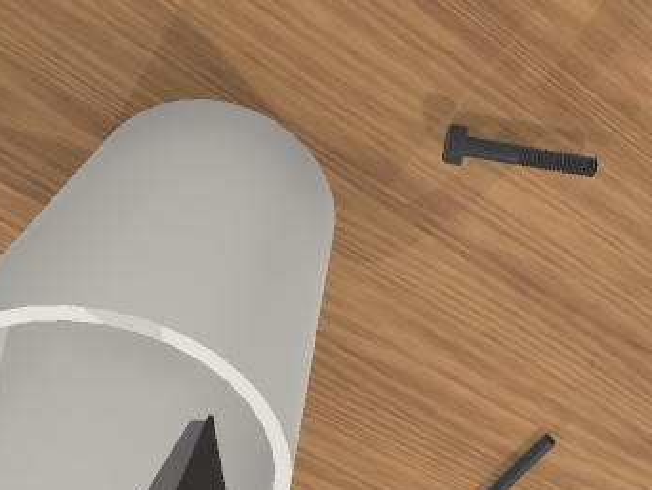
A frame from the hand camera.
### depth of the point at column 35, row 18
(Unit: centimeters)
20.2 cm.

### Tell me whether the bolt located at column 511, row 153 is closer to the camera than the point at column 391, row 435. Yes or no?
Yes.

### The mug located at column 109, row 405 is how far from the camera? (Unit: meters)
0.202 m.

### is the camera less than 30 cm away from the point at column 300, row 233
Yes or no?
Yes.

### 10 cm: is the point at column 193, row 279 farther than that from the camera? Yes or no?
Yes.

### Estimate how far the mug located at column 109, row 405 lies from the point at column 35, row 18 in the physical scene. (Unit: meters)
0.101 m.

